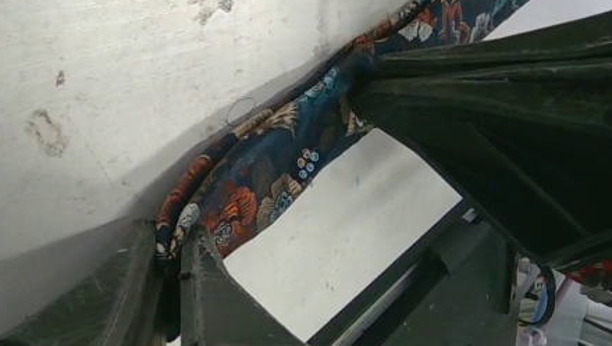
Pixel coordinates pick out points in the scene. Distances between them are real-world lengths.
<question>how far is it the spot at pixel <426, 254> to the spot at pixel <483, 134></question>
<answer>Approximately 150 mm.</answer>
<question>Which is the more faraway one, the spot at pixel <359, 302> or the spot at pixel <483, 134>?</question>
<answer>The spot at pixel <359, 302>.</answer>
<question>Given 98 mm, is the spot at pixel <518, 141> nearer the camera than that?</question>
<answer>No.</answer>
<question>Can you tell how far the spot at pixel <294, 299> is from the camera?</question>
<answer>Approximately 218 mm.</answer>
